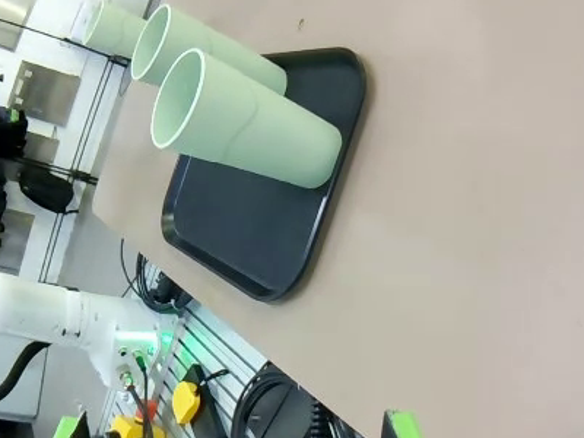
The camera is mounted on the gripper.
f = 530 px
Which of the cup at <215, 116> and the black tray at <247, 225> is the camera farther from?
The black tray

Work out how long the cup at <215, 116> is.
17.0 cm

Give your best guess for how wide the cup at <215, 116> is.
7.3 cm

